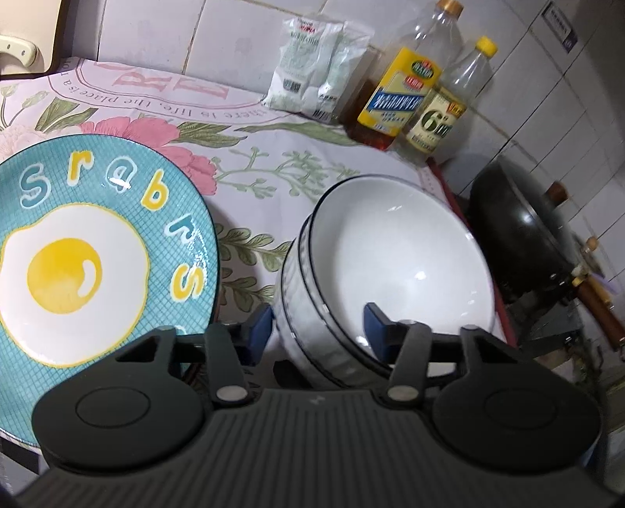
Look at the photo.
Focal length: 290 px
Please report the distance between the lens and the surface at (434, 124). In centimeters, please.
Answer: 39.2 cm
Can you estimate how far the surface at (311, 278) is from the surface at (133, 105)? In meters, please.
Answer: 0.298 m
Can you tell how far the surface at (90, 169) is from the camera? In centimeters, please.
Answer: 16.0 cm
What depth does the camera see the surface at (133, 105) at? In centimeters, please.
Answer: 25.8 cm
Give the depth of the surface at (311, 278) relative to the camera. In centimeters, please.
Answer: 12.3 cm
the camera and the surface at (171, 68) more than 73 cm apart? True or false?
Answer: false
